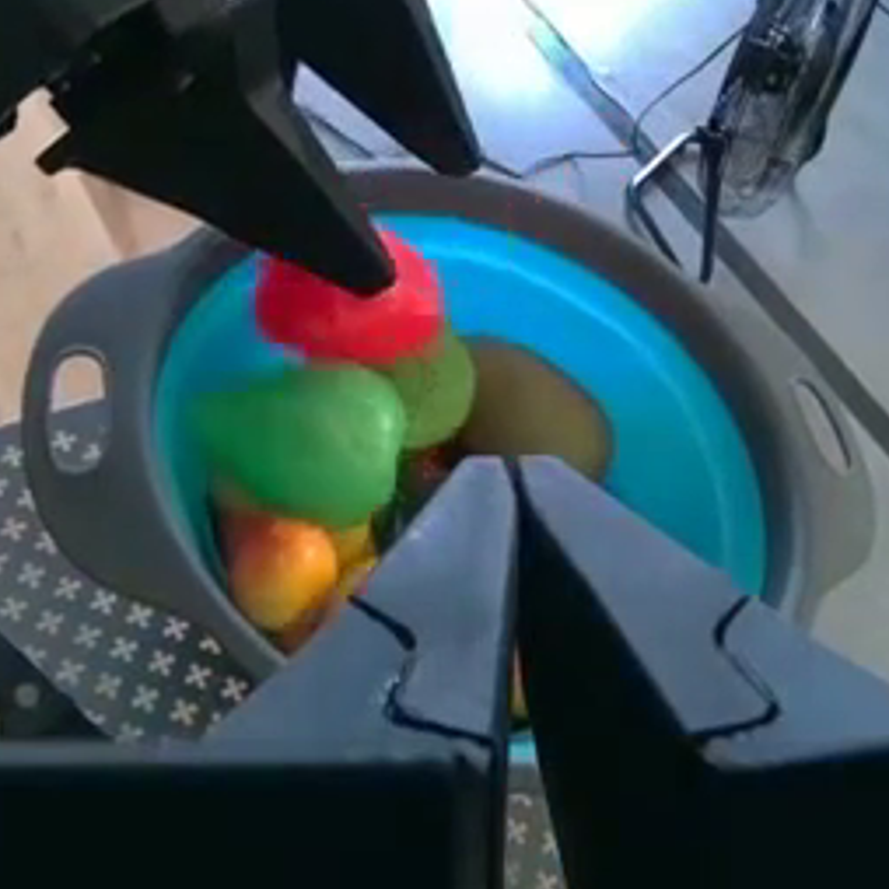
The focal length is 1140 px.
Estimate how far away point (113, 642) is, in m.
0.324
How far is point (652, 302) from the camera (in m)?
0.380
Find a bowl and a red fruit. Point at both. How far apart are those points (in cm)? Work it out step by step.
Bowl: at (740, 474), depth ~ 35.0 cm
Red fruit: at (337, 323), depth ~ 32.4 cm
Gap in the image plane ~ 13.1 cm
Depth gap = 35.0 - 32.4 = 2.6 cm
Total distance = sqrt(gap in the image plane**2 + depth gap**2) = sqrt(13.1**2 + 2.6**2) = 13.4 cm
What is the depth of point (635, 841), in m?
0.068
